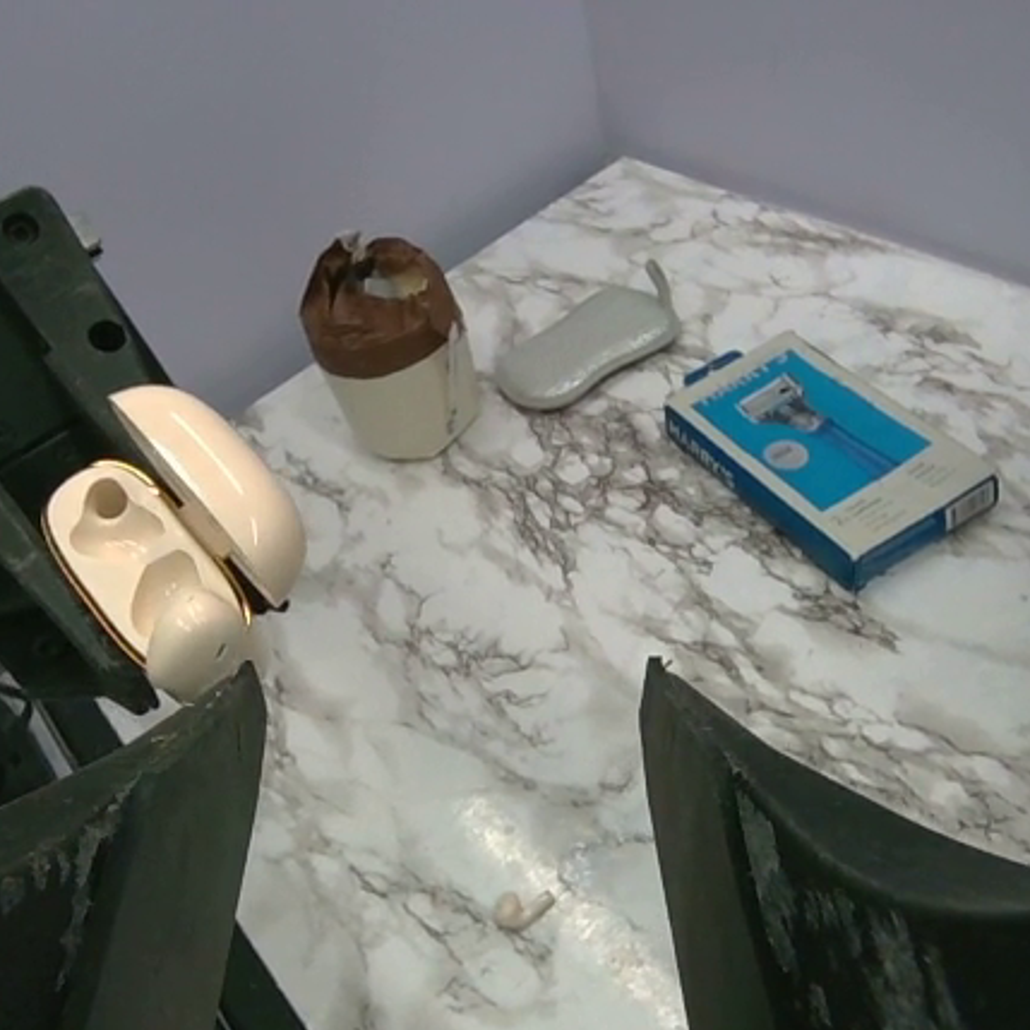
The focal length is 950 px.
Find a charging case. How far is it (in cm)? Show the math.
Pixel: (171, 575)
Endpoints: (91, 606), (258, 458)
Span in the image = sqrt((258 - 91)**2 + (606 - 458)**2) = 223 px
True span ~ 4.2 cm
Depth = focal length * true span / span in the image = 950 * 4.2 / 223 = 17.9 cm
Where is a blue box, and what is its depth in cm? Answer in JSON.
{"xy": [815, 450], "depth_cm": 61.2}
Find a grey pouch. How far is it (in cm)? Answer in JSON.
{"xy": [618, 325], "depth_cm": 75.5}
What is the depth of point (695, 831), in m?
0.109
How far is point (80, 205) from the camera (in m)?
0.694
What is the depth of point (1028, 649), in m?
0.522
